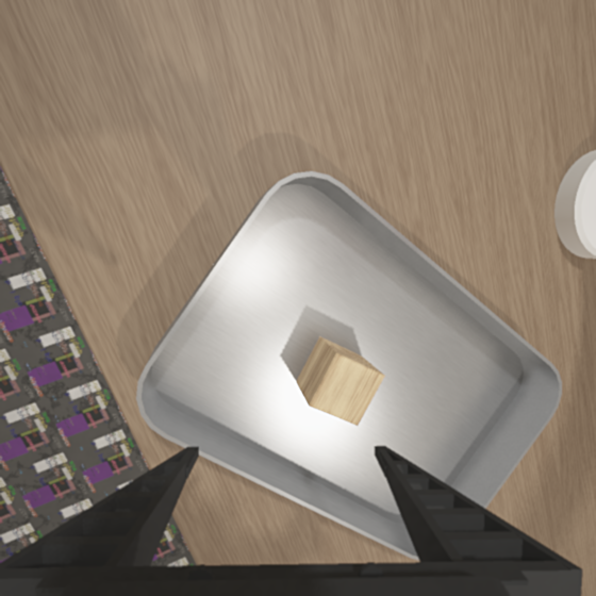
vertical distance from gripper axis to the cube (tool frame) (mm)?
up 5 millimeters
Does the end effector need a leftward or rightward shift to align with the cube?
right
Tell me which way, left or right, the TCP should go for the tray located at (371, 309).
right
What's the distance from the claw tips to pixel (312, 30) (mm)?
248 millimeters
My fingers need to get to pixel (390, 51). Left or right, up or down, forward or back, by how much each (mm)?
right 69 millimeters, up 225 millimeters, forward 103 millimeters
The cube — how far ahead of the fingertips along the approach axis (mm)?
79 millimeters
